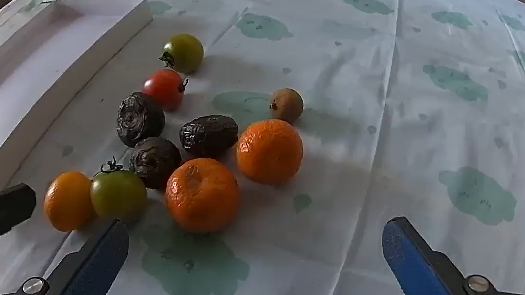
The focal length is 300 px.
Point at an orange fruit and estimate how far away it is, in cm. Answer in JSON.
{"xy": [201, 192], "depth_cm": 15.4}
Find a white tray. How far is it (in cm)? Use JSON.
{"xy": [10, 101], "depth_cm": 26.2}
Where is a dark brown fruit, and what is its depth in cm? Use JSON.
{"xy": [141, 116], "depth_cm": 20.2}
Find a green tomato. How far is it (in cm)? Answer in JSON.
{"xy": [182, 54], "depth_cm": 24.4}
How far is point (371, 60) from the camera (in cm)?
26.3
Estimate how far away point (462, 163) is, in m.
0.186
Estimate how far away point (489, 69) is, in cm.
25.3
